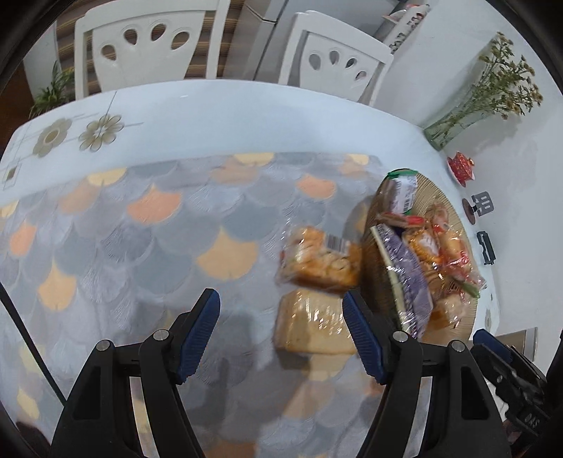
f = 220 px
[request] Along the viewing direction, how far away is the surface at <106, 232>?
A. 3.8 in B. 6.4 in C. 10.9 in D. 18.4 in
[reply] B
[request] So how far away from us is the surface at <407, 268> in this picture?
A. 6.1 in B. 9.0 in C. 13.3 in
[reply] A
[request] Estimate the distance from the camera to the surface at <194, 296>.
A. 11.6 in B. 19.1 in C. 7.0 in D. 4.2 in
[reply] C
[request] Which of these is closer to the viewer: the surface at <430, 208> or the surface at <99, 188>?
A. the surface at <430, 208> B. the surface at <99, 188>
[reply] B
[request] depth from camera for the surface at <109, 326>
A. 5.4 in B. 8.6 in
[reply] A
[request] Tell me if the surface at <124, 239> is nearer to the camera than 3 in.
A. Yes B. No
[reply] B
